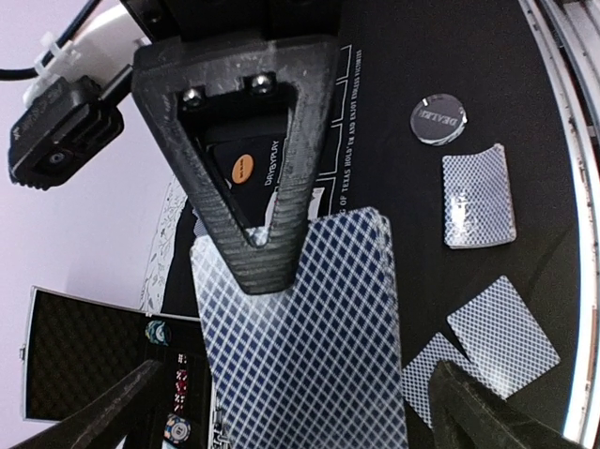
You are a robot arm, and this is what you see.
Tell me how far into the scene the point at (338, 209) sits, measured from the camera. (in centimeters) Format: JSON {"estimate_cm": 35}
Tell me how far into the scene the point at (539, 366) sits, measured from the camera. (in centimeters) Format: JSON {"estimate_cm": 18}
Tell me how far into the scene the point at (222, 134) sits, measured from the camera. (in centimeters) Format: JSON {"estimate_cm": 11}
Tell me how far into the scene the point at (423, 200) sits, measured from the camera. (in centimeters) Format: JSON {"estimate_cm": 29}
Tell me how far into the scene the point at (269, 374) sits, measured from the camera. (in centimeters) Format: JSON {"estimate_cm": 9}
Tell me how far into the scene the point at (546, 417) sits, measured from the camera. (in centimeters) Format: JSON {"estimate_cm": 16}
